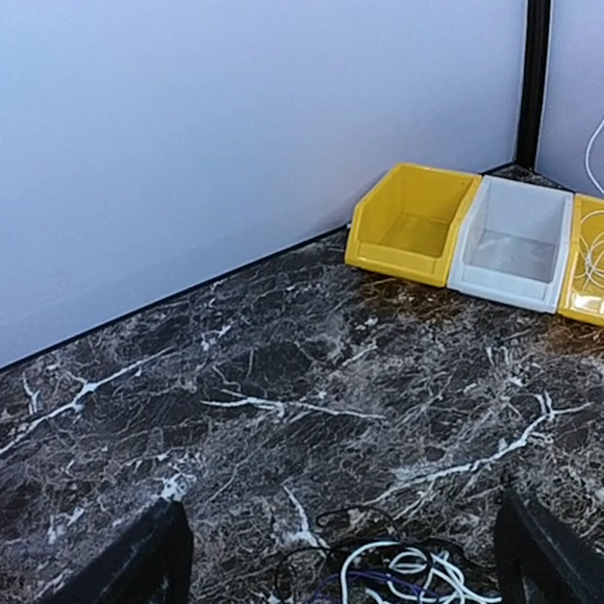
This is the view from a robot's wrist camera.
If you stood in front of the camera looking at it, would the white bin located at [508, 261] be on your right?
Options: no | yes
no
Tapping the yellow bin located at [406, 225] on its right edge sends it which way, away from the centre or toward the centre of the image?
Options: away from the centre | toward the centre
toward the centre
